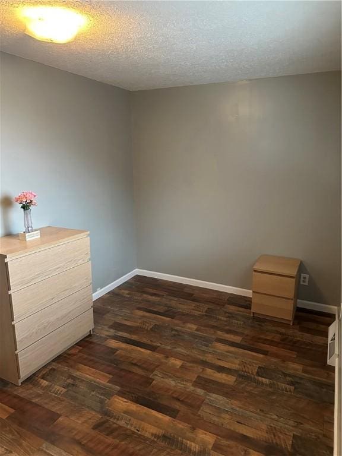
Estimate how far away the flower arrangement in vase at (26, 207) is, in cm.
240.0
